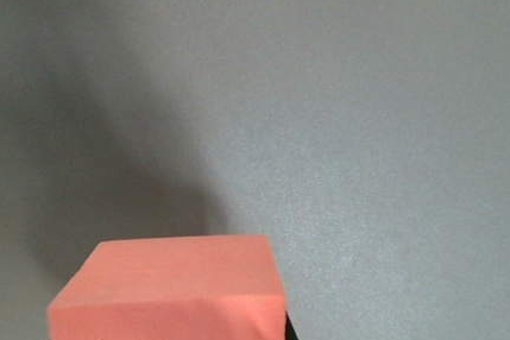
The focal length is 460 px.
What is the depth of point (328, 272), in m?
0.225
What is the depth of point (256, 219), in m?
0.224
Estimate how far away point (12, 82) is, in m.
0.221
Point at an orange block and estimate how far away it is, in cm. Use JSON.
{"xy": [167, 326], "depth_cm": 11.2}
